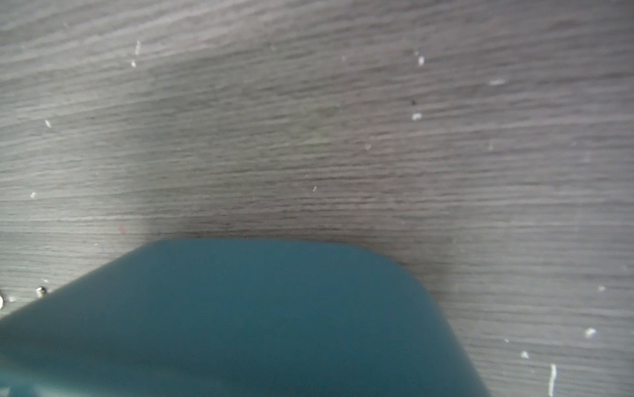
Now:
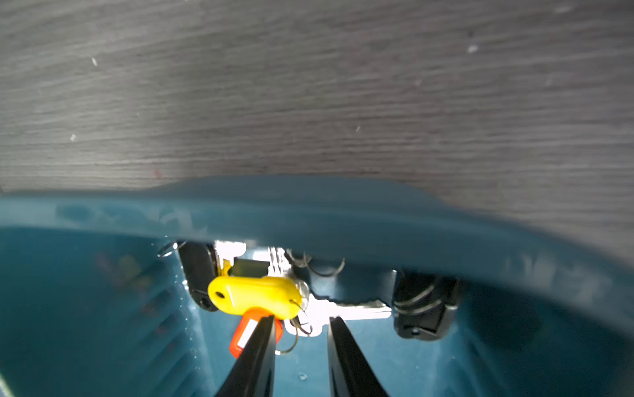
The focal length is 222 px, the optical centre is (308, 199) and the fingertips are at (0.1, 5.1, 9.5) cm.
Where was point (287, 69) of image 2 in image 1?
[240, 133]
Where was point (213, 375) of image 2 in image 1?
out of view
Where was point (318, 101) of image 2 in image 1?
[273, 163]
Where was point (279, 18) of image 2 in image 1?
[228, 86]
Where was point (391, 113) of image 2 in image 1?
[344, 174]
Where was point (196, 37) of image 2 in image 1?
[148, 102]
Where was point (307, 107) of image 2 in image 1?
[263, 168]
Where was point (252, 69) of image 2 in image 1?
[206, 133]
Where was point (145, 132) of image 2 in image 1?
[105, 190]
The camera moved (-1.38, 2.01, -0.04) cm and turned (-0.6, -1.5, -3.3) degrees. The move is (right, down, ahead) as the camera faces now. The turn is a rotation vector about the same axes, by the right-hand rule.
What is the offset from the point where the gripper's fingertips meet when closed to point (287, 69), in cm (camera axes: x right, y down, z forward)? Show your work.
Match in image 1: (240, 133)
Lens distortion: small, but non-square pixels can throw off triangulation
Depth by eye ~ 8.3 cm
Right of the camera ~ -0.8 cm
Down from the camera ~ -4.5 cm
From the fingertips = (right, down, depth) - fingertips = (-0.8, -4.5, 8.3) - (0.1, 5.1, 9.5) = (-0.9, -9.6, -1.2) cm
Between the fingers? no
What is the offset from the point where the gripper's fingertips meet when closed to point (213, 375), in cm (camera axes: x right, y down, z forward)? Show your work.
Match in image 1: out of view, so can't triangulate
Depth by eye ~ 13.5 cm
Right of the camera ~ -5.8 cm
Down from the camera ~ 10.0 cm
From the fingertips = (right, down, depth) - fingertips = (-5.8, 10.0, 13.5) - (0.1, 5.1, 9.5) = (-5.9, 4.9, 4.0) cm
Between the fingers? no
